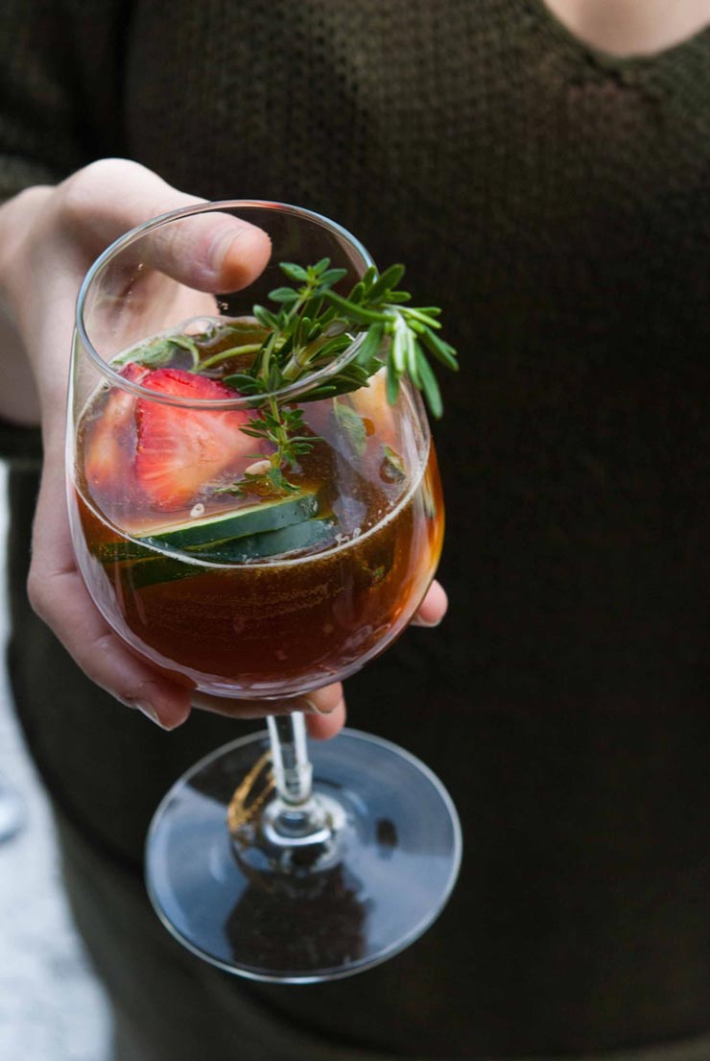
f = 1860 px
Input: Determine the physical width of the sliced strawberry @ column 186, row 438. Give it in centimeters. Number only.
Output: 2.9
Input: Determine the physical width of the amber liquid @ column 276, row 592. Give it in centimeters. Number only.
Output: 7.6
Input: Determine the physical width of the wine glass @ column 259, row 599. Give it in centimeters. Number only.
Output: 7.3
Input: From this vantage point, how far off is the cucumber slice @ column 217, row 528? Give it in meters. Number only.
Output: 0.388
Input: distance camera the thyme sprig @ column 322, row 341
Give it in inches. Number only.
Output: 15.5
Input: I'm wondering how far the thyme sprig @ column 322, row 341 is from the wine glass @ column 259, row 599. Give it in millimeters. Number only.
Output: 56
